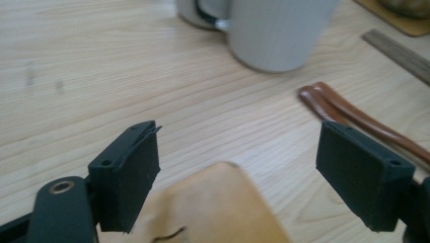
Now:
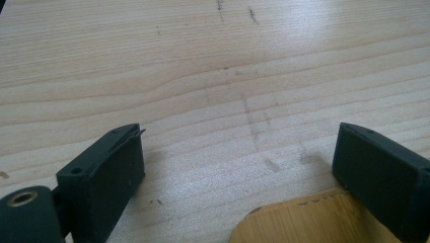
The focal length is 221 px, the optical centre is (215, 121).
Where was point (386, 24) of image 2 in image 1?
[170, 80]
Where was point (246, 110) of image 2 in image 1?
[33, 174]
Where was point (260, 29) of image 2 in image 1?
[64, 99]
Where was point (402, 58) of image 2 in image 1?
[175, 105]
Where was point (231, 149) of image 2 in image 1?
[9, 213]
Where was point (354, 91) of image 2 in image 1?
hidden
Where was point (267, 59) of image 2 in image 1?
[64, 124]
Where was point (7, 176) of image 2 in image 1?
out of view
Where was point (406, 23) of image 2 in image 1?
[184, 77]
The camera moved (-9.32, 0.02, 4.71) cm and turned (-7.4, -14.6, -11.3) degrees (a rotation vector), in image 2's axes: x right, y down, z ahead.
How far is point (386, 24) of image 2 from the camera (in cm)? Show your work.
Same point in image 1: (170, 80)
Lens distortion: small
Without the rotation = (170, 80) rotated by (7.4, 14.6, 11.3) degrees = (238, 48)
Parallax in x = 238 − 386 = -148 px
Pixels from centre = 238 − 215 = 23 px
Depth = (focal length × move right − pixels from centre × move ahead) ÷ parallax = (221 × (-9.32) − 23 × 4.71) ÷ (-148) = (-2059.72 − 108.33) ÷ (-148) = -2168.05 ÷ (-148) = 14.6 cm
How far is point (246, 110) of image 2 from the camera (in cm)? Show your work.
Same point in image 1: (33, 174)
Lens distortion: small
Without the rotation = (33, 174) rotated by (7.4, 14.6, 11.3) degrees = (111, 113)
Parallax in x = 111 − 246 = -135 px
Pixels from centre = 111 − 215 = -104 px
Depth = (focal length × move right − pixels from centre × move ahead) ÷ parallax = (221 × (-9.32) − (-104) × 4.71) ÷ (-135) = (-2059.72 − (-489.84)) ÷ (-135) = -1569.88 ÷ (-135) = 11.6 cm
